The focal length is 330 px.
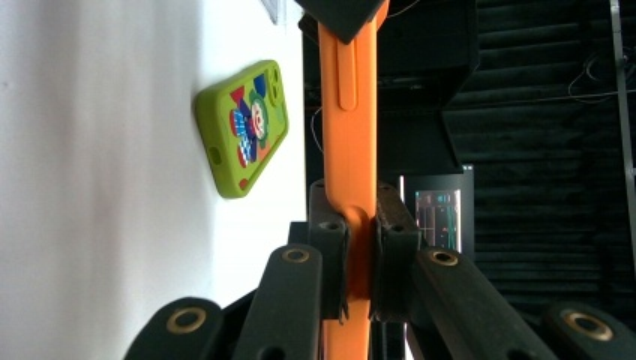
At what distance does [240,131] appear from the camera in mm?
233

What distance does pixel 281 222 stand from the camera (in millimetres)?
356

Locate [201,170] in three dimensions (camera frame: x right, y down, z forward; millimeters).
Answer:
(-72, -6, 202)

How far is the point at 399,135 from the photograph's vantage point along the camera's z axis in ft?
4.654

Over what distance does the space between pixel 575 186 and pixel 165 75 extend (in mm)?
2216

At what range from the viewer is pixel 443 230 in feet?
4.596

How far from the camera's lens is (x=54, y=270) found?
109 mm

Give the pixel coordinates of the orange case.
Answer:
(350, 134)

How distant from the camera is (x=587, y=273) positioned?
71.68 inches

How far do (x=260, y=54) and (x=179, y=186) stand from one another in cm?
17.9

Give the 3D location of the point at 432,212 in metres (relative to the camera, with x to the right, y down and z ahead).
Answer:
(0.492, 0.138, 1.396)

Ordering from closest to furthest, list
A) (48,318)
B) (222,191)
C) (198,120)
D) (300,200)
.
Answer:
1. (48,318)
2. (198,120)
3. (222,191)
4. (300,200)

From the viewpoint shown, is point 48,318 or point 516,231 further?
point 516,231

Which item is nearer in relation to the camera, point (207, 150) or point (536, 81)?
point (207, 150)

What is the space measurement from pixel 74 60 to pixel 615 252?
2.453 m

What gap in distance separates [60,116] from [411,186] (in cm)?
137.3

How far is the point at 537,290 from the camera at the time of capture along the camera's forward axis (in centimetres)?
187.0

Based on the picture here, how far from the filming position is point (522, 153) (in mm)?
1811
